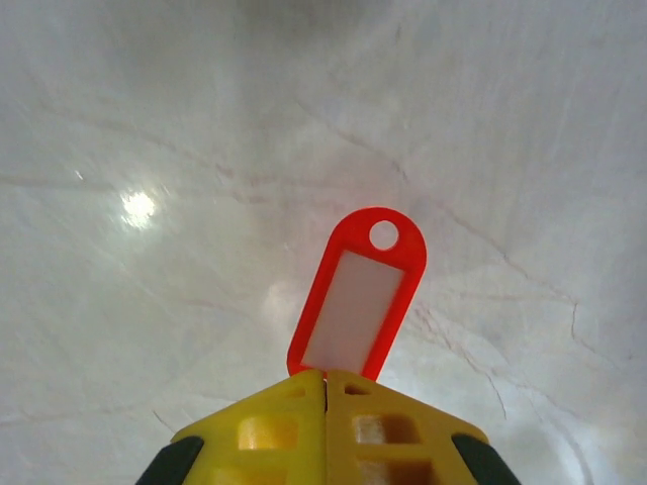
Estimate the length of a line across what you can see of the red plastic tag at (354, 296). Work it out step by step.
Actual size ≈ 2.6 cm
Endpoints: (313, 281), (404, 315)
Size in the image = √((404 − 313)² + (315 − 281)²) = 97 px
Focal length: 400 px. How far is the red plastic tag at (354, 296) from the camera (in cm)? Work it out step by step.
Distance from the camera = focal length × actual size / size in the image = 400 × 2.6 / 97 = 10.7 cm
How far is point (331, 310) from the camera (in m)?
0.104
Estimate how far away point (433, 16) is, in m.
0.077
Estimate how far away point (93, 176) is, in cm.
8.8
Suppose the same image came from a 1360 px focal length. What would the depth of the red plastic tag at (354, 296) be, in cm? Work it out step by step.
Distance from the camera = focal length × actual size / size in the image = 1360 × 2.6 / 97 = 36.5 cm
